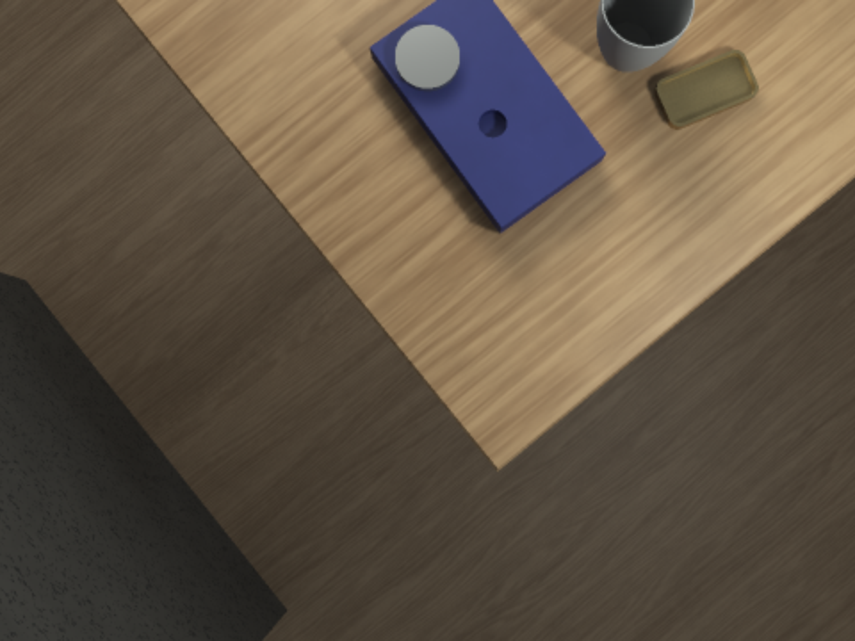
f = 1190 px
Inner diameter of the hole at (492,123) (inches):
0.8
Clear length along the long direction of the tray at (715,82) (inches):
2.7
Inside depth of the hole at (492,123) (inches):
0.4
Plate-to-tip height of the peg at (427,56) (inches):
0.3
